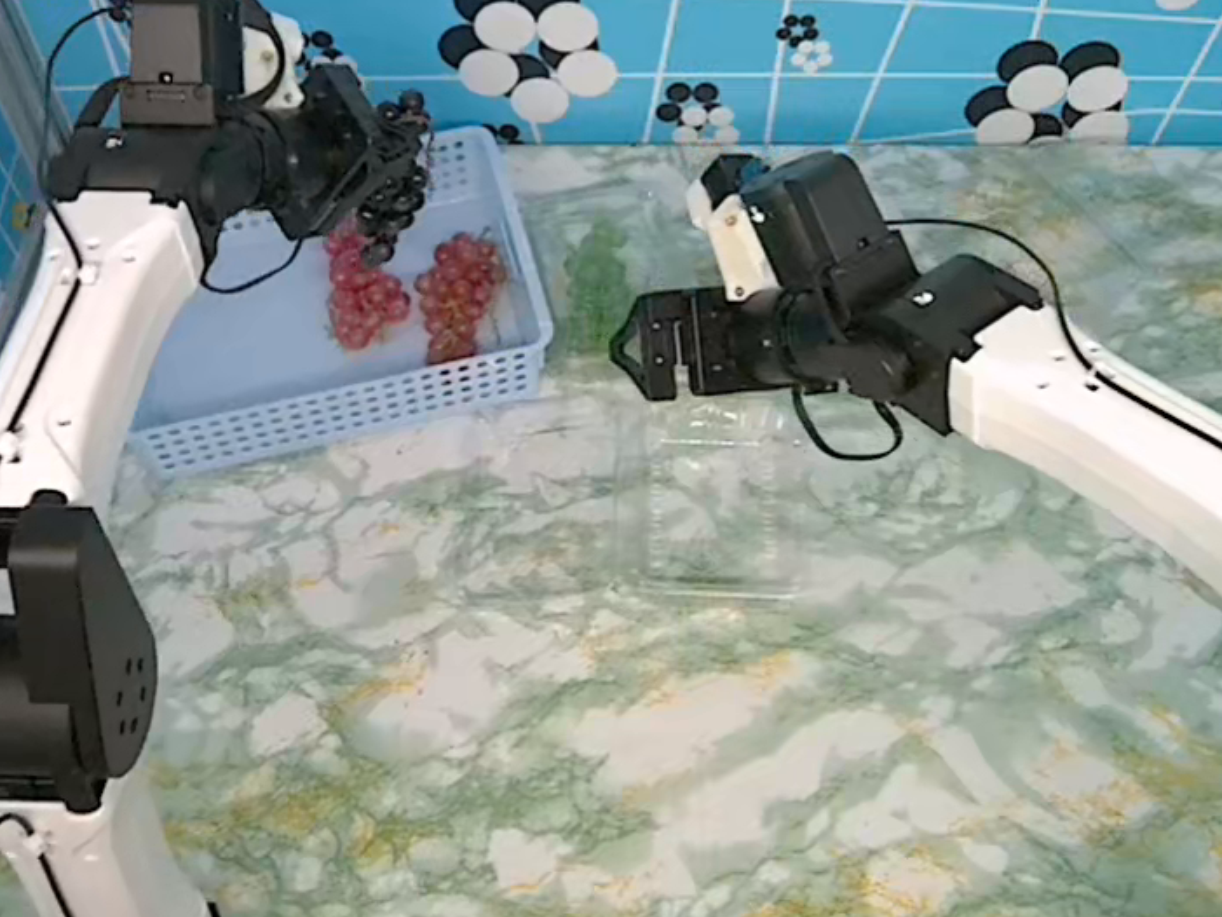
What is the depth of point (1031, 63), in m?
1.194
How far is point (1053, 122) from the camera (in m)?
1.251
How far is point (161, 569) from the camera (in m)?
0.958
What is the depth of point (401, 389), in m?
0.991
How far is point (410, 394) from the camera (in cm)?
99.9
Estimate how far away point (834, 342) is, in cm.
66.7
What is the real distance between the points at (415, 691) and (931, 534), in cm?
40.1
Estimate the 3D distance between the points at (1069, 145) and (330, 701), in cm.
85.0
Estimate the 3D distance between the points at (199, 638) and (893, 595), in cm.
50.9
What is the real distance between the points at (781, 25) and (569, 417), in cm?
41.0
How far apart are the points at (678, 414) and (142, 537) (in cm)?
42.9
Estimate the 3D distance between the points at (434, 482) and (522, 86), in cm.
40.1
